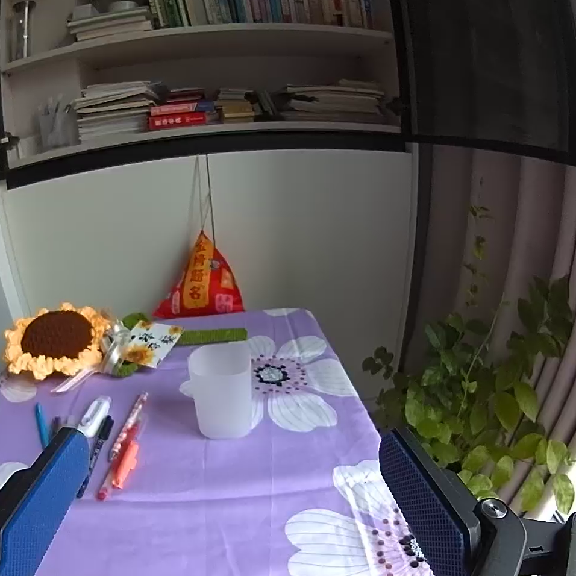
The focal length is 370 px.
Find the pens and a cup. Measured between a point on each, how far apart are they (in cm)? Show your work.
Pens: at (119, 461), depth ≈ 39.0 cm
Cup: at (224, 391), depth ≈ 39.4 cm
Gap across the image ≈ 14.8 cm
Depth gap = 39.4 - 39.0 = 0.4 cm
Total distance = sqrt(gap across the image^2 + depth gap^2) = sqrt(14.8^2 + 0.4^2) = 14.8 cm
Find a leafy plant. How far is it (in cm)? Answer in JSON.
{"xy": [492, 395], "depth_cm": 56.8}
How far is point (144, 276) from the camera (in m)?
0.887
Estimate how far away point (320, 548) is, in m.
0.288
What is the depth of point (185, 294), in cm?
77.9
